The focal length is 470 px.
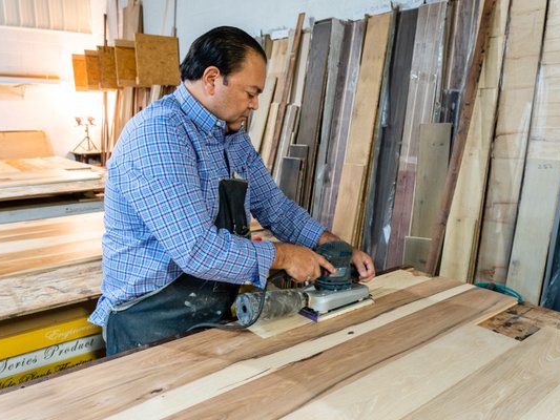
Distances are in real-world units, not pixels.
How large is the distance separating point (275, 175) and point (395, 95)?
1159 mm

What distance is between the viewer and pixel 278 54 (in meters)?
3.93

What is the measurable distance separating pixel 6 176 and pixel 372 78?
3.12 m

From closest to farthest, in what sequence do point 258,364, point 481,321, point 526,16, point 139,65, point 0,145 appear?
point 258,364 → point 481,321 → point 526,16 → point 139,65 → point 0,145

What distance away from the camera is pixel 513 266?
2438mm

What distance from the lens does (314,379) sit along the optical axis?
1.07 metres

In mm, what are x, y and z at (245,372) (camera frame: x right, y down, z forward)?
(-81, 380, 1091)

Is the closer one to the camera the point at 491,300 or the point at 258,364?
the point at 258,364

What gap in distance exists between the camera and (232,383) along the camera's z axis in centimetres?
104

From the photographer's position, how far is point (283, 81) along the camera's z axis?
3.78 meters

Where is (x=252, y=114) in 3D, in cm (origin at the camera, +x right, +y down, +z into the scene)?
(-24, -82, 401)

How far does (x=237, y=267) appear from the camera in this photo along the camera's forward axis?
1.31 m

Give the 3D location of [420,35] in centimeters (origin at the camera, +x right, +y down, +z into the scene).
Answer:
(88, -109, 292)

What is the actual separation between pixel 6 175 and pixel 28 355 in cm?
276

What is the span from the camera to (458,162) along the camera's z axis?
2.59 m

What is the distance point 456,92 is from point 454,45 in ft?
0.93

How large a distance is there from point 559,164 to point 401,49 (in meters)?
1.24

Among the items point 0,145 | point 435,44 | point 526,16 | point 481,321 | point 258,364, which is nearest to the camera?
point 258,364

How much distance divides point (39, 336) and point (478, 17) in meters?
2.70

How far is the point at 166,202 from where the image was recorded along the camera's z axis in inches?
48.8

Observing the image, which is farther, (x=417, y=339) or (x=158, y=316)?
(x=158, y=316)

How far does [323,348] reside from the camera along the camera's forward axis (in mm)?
1220

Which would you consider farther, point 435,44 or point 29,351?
point 435,44
